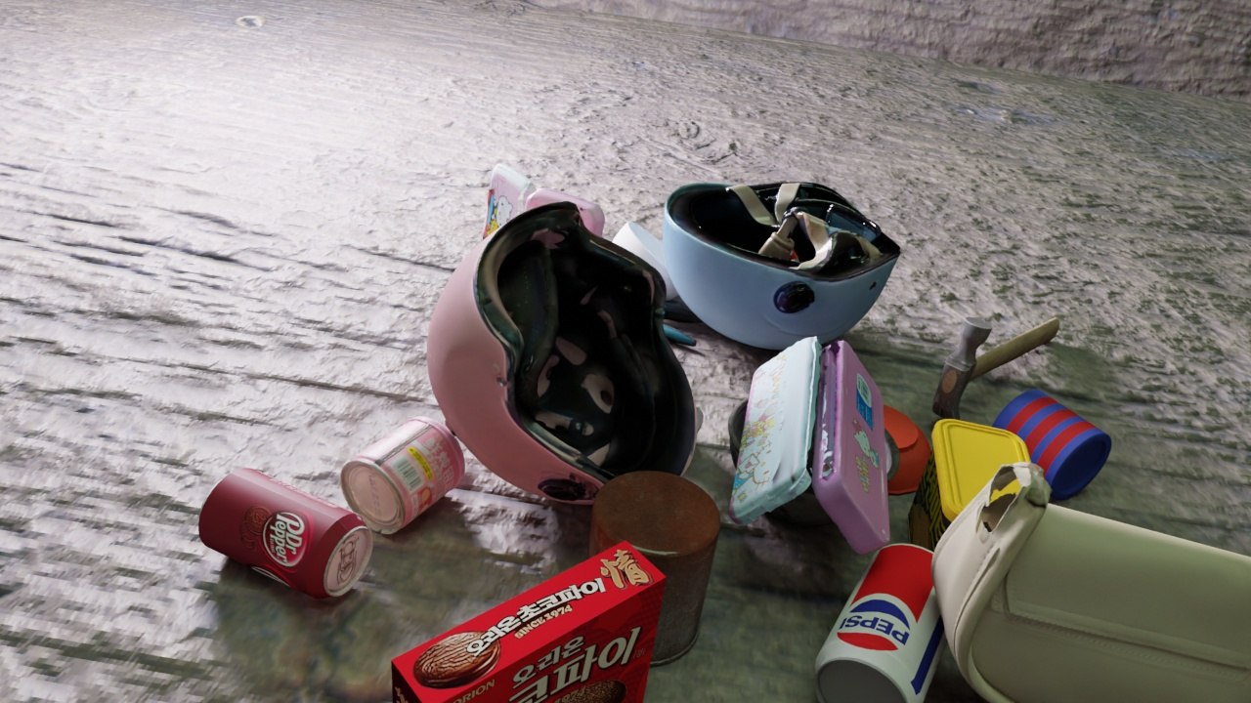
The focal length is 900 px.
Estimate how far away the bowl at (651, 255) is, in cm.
107.2
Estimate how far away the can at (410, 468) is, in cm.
71.0
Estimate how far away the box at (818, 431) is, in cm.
71.4
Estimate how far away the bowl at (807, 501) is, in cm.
77.5
